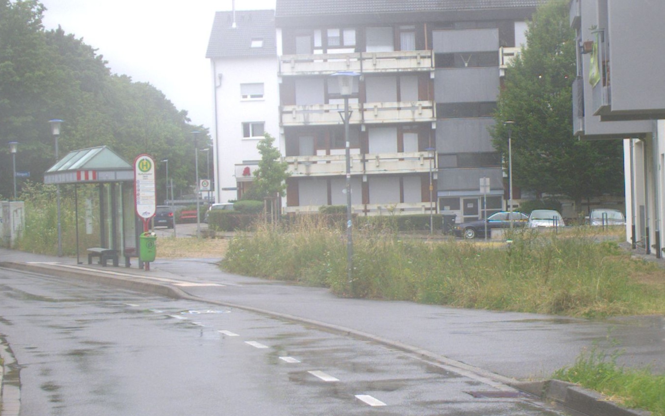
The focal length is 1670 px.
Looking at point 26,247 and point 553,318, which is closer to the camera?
point 553,318

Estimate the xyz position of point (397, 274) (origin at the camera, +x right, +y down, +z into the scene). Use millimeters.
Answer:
(1208, 1237, 31123)

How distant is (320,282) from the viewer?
33706 mm

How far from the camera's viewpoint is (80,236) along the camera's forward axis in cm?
5233

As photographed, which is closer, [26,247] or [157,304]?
[157,304]

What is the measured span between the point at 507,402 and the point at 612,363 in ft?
3.10

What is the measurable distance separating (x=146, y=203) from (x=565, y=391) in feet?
101

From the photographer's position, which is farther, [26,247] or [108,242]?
[26,247]

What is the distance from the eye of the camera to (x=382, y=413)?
41.5ft

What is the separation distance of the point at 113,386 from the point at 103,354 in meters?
0.84

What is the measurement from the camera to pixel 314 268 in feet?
119

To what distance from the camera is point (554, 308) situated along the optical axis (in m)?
24.3

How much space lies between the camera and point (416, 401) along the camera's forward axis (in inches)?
523

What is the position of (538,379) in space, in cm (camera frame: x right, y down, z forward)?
(182, 150, 1469)

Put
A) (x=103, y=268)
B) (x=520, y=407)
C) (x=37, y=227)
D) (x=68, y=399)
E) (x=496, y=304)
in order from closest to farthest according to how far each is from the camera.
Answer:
(x=520, y=407)
(x=68, y=399)
(x=496, y=304)
(x=103, y=268)
(x=37, y=227)

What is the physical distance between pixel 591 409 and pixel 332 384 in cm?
326

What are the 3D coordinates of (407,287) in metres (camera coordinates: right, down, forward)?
(1.36, 1.43, 30.39)

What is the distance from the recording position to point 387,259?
104 feet

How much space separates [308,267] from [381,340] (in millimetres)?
16725

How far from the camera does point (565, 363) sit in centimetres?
1585

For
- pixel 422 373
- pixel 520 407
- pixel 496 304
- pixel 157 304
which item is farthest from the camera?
pixel 157 304

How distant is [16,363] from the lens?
1753 cm

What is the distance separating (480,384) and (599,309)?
913cm
